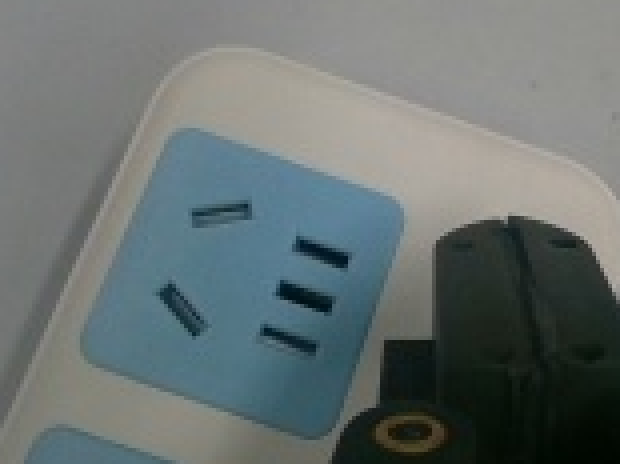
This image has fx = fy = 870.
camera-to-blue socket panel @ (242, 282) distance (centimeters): 12
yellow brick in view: no
